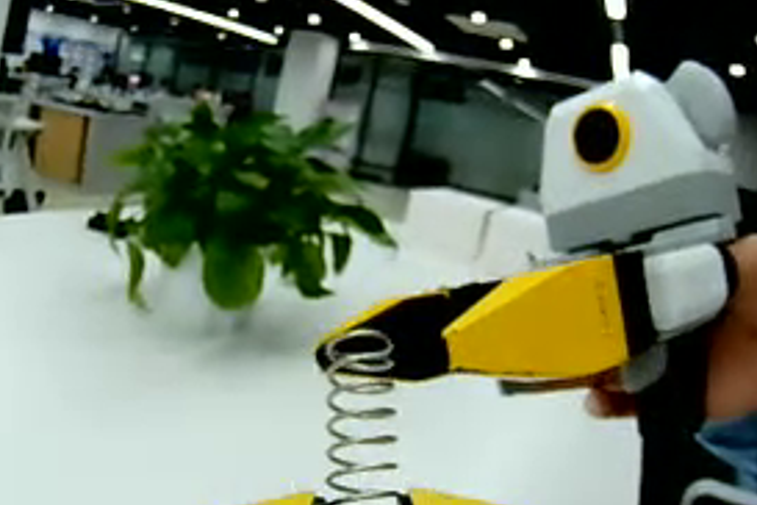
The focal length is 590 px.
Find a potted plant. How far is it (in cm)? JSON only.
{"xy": [242, 195], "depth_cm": 65.1}
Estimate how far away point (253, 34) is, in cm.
572.3
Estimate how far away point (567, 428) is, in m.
0.660
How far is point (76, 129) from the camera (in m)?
4.604
